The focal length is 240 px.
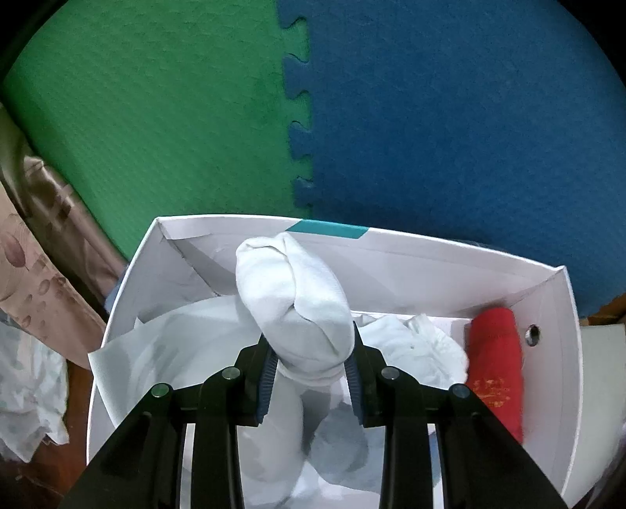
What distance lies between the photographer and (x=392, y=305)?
0.179 meters

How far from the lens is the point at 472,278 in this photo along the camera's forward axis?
12.9cm

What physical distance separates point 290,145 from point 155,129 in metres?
0.175

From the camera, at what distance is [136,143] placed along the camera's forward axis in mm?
230

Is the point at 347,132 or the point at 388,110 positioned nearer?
the point at 388,110

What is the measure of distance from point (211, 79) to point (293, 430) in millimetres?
294

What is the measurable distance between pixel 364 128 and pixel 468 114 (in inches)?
3.89

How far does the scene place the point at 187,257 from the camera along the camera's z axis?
154 millimetres

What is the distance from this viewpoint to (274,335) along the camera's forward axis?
93 millimetres

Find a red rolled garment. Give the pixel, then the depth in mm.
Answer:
(495, 368), 128 mm

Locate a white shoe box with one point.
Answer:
(569, 364)

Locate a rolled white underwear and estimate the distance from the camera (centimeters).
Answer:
[294, 298], 9.6 centimeters

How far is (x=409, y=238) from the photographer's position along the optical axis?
0.352ft

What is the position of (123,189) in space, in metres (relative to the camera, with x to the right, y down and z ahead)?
(-0.321, -0.132, 0.304)

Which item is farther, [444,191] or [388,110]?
[444,191]

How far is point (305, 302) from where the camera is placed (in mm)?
94

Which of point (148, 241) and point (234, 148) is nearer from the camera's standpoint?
point (148, 241)

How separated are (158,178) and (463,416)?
393mm

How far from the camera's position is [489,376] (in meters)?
0.127

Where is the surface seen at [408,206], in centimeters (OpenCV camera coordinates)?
(11.3, -7.0, 25.9)
